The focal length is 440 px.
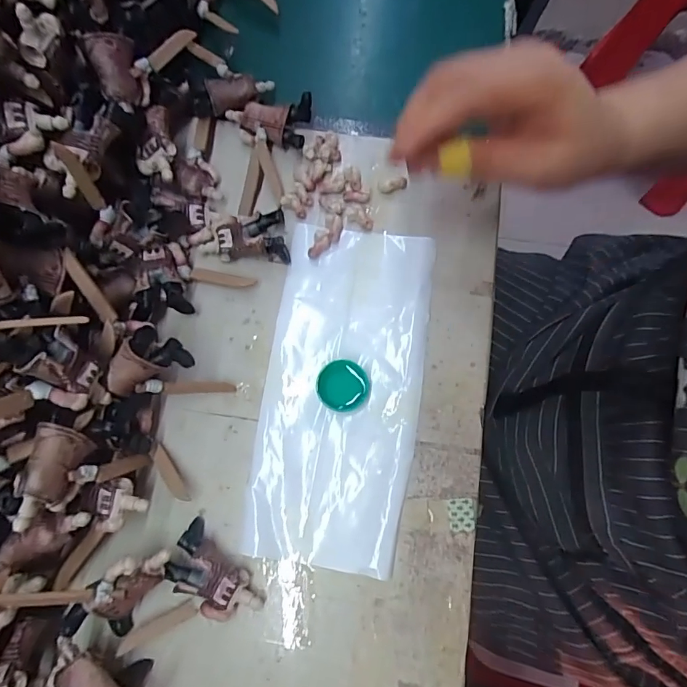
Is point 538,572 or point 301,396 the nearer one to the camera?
point 301,396

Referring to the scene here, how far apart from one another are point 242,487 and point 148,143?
22.5 cm

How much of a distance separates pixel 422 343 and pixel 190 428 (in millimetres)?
158

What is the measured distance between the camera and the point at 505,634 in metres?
0.397

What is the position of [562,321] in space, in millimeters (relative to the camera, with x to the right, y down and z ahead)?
(206, -20, 416)

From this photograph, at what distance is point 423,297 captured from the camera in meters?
0.295

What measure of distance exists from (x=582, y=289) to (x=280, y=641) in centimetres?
38.7

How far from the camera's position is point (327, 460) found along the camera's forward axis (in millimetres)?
278

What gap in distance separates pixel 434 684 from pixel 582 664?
178 mm

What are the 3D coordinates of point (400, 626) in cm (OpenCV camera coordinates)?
(3.3, 16.3, 25.6)

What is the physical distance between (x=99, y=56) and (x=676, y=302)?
405mm

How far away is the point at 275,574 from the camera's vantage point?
0.264 meters

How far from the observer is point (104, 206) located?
0.267 m

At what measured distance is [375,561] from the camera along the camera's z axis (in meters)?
0.258

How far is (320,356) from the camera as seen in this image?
0.291 meters

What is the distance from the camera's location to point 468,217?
1.005 feet

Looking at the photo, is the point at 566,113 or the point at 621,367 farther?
the point at 621,367

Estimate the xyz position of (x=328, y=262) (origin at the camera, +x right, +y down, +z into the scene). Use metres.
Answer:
(-0.010, -0.055, 0.302)

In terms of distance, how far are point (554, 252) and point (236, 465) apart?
433 mm

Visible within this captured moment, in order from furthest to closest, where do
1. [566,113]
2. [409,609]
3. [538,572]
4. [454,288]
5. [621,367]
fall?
1. [538,572]
2. [621,367]
3. [454,288]
4. [409,609]
5. [566,113]

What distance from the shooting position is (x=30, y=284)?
0.227 m

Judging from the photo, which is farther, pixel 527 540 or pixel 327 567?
pixel 527 540

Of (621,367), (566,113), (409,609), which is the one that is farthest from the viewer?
(621,367)
